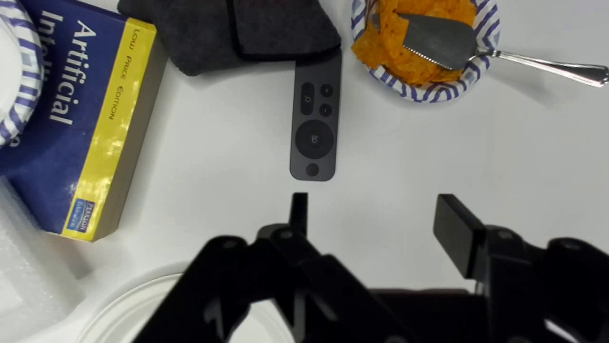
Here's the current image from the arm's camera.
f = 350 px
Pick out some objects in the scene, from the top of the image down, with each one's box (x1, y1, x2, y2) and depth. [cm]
- patterned paper bowl: [352, 0, 500, 103]; 34.8 cm
- blue yellow book: [0, 0, 167, 241]; 27.9 cm
- patterned paper bowl: [0, 0, 44, 148]; 23.9 cm
- dark gray cloth: [228, 0, 341, 61]; 30.6 cm
- dark gray cloth: [118, 0, 249, 76]; 28.9 cm
- orange tortilla chip: [380, 13, 409, 59]; 34.2 cm
- silver cake server: [400, 14, 609, 87]; 35.0 cm
- orange tortilla chip: [352, 22, 390, 69]; 31.6 cm
- black remote control: [290, 49, 342, 182]; 34.6 cm
- orange tortilla chip: [391, 49, 443, 84]; 35.2 cm
- orange tortilla chip: [431, 70, 463, 82]; 35.5 cm
- white foam block: [0, 178, 83, 342]; 26.8 cm
- white plate: [78, 274, 294, 343]; 32.5 cm

